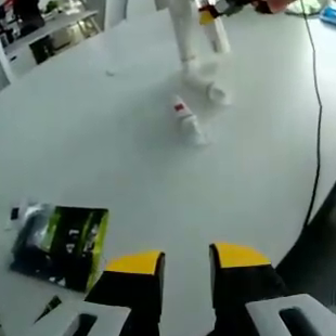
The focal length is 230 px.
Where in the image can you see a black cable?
[319, 137]

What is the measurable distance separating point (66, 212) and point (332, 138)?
0.406m

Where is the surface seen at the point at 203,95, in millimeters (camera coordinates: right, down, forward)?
(66, -138, 416)

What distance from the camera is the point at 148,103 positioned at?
0.436m

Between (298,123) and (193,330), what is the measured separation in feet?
1.046

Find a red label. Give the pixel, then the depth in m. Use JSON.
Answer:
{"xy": [186, 121], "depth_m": 0.335}

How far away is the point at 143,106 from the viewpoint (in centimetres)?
43.2

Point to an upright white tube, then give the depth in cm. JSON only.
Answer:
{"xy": [182, 44], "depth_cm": 43.7}

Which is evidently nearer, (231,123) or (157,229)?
(157,229)

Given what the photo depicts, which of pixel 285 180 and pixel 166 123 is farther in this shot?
pixel 166 123

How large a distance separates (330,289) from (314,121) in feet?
0.848

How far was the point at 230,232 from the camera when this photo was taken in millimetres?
239

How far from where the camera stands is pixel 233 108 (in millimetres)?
372

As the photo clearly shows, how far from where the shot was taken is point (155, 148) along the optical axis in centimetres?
35.0

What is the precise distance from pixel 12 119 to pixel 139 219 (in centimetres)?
55.0

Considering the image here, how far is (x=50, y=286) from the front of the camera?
0.236 metres

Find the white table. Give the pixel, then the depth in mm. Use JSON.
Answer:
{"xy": [99, 152], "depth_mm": 373}

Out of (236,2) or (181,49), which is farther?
(181,49)

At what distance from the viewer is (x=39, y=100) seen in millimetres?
593

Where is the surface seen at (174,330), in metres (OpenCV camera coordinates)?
(0.003, 0.160, 0.185)

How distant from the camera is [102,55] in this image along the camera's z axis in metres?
0.708
